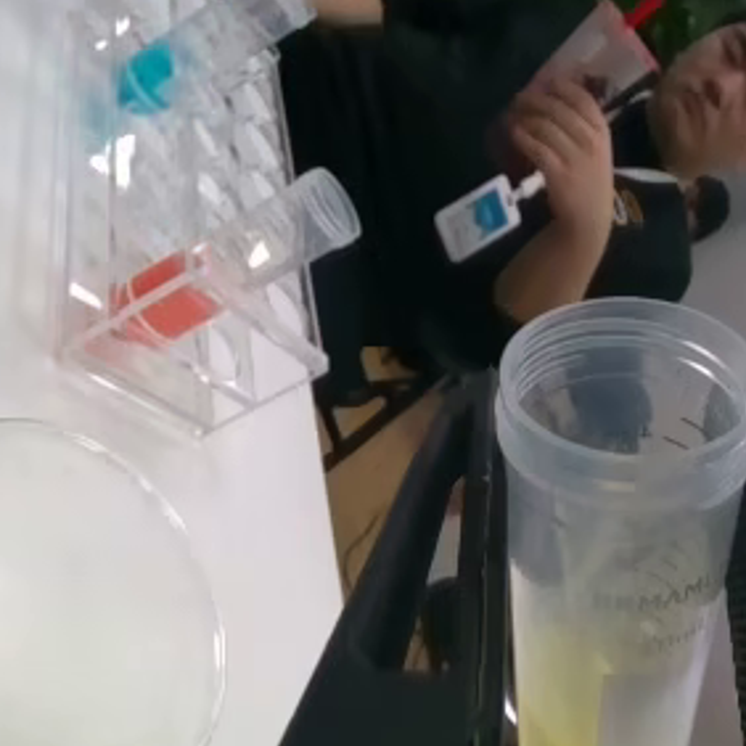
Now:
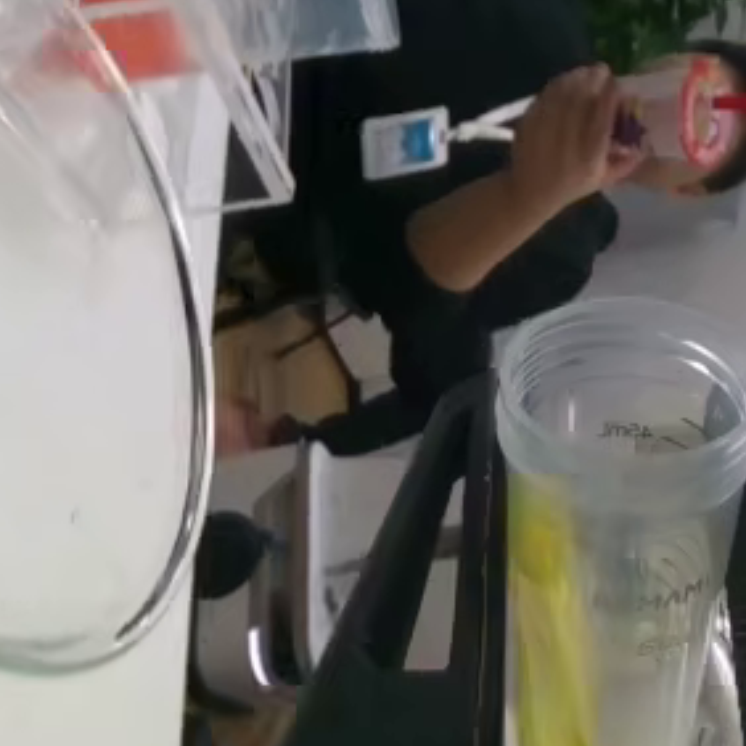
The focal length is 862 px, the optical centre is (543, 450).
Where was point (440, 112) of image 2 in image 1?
[500, 180]
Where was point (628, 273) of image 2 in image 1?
out of view
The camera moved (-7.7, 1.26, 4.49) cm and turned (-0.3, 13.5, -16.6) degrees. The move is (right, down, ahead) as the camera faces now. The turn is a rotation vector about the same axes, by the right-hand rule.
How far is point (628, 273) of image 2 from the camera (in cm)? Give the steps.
Match in image 1: out of view, so can't triangulate
Estimated depth ~ 358.9 cm
